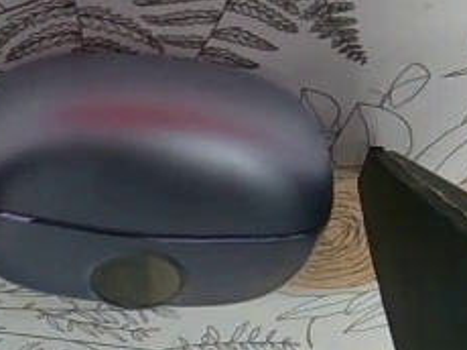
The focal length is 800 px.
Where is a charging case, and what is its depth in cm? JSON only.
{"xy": [120, 180], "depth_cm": 12.0}
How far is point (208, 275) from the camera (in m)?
0.131
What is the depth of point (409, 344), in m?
0.124
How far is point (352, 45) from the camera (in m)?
0.136
